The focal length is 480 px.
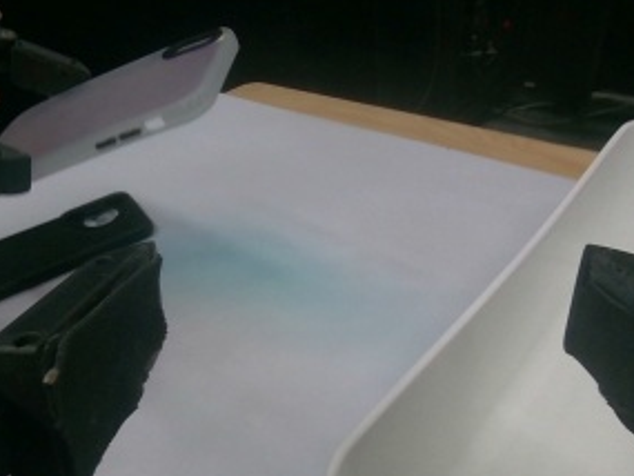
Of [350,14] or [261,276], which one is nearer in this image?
[261,276]

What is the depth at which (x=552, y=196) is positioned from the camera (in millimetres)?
382

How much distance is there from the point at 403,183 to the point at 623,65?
1801mm

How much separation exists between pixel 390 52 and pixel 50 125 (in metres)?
1.42

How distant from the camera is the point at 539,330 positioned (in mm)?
252

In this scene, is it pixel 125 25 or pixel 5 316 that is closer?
pixel 5 316

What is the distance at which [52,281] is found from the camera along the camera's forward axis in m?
0.36

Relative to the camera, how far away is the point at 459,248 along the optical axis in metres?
0.34

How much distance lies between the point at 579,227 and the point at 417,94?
1416mm

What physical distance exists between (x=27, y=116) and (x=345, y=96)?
1473mm

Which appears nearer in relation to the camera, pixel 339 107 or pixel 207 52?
pixel 207 52

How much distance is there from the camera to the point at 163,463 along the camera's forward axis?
23.6cm

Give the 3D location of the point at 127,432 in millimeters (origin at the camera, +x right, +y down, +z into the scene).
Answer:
(-100, 103, 252)

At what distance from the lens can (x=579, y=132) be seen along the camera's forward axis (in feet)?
5.78

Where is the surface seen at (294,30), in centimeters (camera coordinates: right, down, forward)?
(-7.2, -67.1, 155.7)

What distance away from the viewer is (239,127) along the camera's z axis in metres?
0.56

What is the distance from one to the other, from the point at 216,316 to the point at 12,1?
989mm

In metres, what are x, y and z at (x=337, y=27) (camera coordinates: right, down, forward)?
(0.063, -0.660, 1.517)

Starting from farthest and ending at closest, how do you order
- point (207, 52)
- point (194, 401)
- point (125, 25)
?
point (125, 25) > point (194, 401) > point (207, 52)

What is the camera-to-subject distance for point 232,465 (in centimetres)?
23.1

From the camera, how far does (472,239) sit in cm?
35.0

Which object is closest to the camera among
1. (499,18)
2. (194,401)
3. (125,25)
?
(194,401)

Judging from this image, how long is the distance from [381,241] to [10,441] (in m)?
0.31
